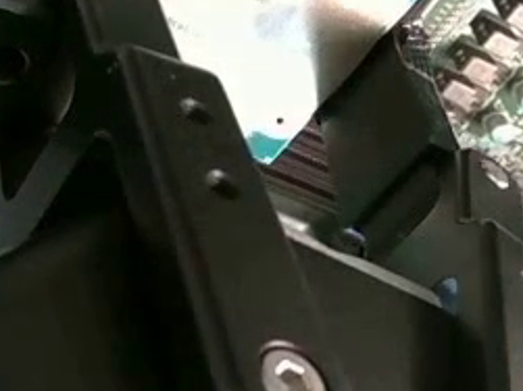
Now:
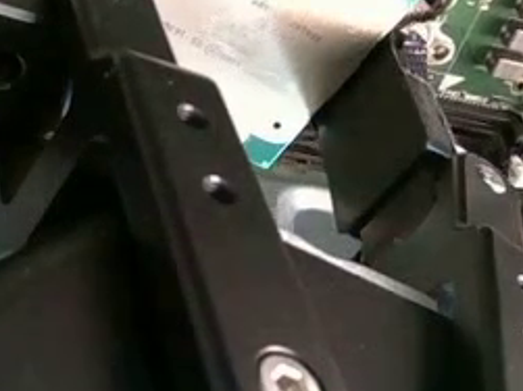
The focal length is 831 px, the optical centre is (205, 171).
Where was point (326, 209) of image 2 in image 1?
hidden
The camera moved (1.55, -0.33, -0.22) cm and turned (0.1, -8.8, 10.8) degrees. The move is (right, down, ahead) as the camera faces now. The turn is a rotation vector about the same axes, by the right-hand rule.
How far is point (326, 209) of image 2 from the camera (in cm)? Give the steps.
Same point in image 1: hidden, so can't triangulate
Estimated depth ~ 29.2 cm
